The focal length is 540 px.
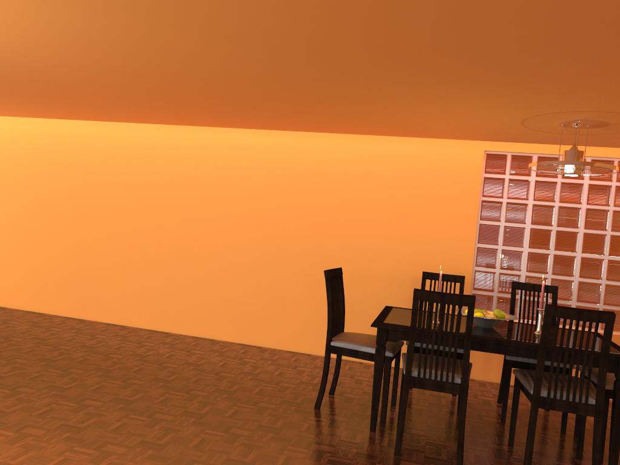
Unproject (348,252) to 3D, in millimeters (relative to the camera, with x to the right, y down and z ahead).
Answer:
(305, 161, 4263)

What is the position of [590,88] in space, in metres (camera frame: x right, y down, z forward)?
(1.14, -0.59, 2.18)

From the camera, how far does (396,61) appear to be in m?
2.07

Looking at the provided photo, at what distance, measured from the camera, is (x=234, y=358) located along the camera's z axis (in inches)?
158

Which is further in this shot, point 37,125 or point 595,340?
point 37,125

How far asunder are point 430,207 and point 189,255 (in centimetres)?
205

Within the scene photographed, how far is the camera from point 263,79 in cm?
253

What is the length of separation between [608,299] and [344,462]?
249cm

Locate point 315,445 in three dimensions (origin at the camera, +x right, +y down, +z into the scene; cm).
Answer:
(2, 102, 258)

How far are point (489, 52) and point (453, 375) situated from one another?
1.45 metres

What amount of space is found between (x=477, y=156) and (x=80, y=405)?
311 centimetres

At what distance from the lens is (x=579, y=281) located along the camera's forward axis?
387 centimetres

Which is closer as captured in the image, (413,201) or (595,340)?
(595,340)

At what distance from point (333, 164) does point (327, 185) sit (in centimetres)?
18

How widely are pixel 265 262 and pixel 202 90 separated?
73.3 inches

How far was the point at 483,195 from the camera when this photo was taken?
159 inches

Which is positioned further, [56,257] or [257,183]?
[56,257]

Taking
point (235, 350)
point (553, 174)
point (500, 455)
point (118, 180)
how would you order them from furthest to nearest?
1. point (118, 180)
2. point (235, 350)
3. point (553, 174)
4. point (500, 455)

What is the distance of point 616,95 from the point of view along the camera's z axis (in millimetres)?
2253

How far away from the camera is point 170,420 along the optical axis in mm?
2720

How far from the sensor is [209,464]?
2.28 m

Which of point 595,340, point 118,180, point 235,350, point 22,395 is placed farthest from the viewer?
point 118,180

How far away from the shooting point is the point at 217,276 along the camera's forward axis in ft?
14.9
